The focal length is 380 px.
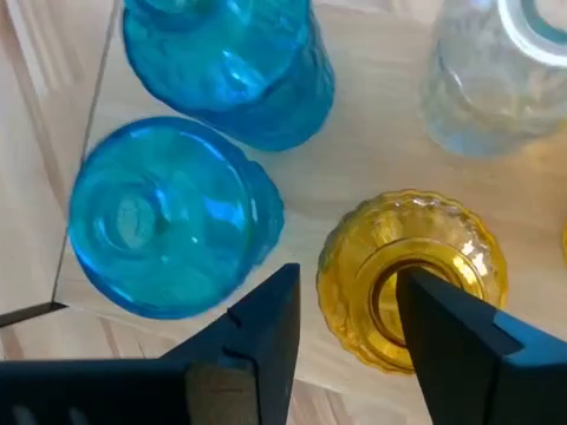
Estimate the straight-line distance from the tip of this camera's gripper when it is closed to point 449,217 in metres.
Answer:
0.034

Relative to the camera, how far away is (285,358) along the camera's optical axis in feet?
0.262

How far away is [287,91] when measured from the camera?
131mm

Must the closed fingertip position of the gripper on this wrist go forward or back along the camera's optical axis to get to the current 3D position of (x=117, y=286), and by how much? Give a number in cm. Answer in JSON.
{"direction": "forward", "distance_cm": 2.0}

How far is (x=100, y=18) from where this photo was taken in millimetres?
279

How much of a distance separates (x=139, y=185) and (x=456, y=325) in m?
0.094

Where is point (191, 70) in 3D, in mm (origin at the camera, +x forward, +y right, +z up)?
(115, -26, 41)

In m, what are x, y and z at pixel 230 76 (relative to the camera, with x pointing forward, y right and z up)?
(0.116, -0.015, 0.040)

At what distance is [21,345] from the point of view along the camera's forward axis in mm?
298

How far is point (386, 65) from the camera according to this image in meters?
0.191

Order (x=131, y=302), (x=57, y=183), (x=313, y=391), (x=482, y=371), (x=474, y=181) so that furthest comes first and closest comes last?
(x=57, y=183) → (x=313, y=391) → (x=474, y=181) → (x=131, y=302) → (x=482, y=371)

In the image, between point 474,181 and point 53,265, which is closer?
point 474,181

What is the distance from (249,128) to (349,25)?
0.309ft

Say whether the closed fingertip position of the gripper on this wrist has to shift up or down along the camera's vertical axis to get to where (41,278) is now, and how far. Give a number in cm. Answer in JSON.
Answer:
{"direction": "down", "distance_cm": 2.9}

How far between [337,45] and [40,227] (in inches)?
9.59

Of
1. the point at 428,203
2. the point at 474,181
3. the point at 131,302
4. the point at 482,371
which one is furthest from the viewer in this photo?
the point at 474,181

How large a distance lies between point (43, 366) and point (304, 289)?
17.0 centimetres

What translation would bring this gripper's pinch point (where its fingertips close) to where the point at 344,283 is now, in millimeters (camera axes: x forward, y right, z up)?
(6, -3, -2)

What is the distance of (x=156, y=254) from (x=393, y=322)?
0.238ft

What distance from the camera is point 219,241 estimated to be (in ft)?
0.399

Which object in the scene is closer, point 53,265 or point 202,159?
point 202,159

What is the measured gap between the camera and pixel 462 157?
0.182m

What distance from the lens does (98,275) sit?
12.6cm

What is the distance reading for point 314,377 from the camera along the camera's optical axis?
7.94 inches

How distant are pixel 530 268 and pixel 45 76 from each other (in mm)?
335

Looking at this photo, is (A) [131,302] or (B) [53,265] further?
(B) [53,265]

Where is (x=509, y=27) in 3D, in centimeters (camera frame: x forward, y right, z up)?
(9.4, 5.9, 4.8)
